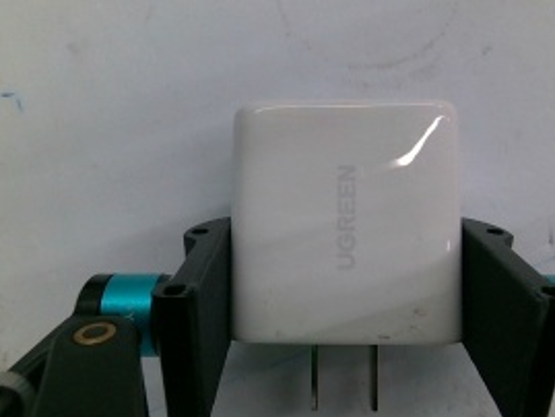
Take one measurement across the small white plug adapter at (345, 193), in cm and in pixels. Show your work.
Physical size: about 4.3 cm
Opposite edges: (345, 102), (345, 343)
Apparent size = 343 - 102 = 241 px
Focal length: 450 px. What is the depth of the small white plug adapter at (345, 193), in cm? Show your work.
Depth = focal length * physical size / apparent size = 450 * 4.3 / 241 = 8.0 cm
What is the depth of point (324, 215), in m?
0.079
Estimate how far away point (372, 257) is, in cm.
7.9
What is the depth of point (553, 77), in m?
0.115
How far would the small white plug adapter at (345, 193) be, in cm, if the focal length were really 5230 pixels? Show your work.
Depth = focal length * physical size / apparent size = 5230 * 4.3 / 241 = 93.3 cm
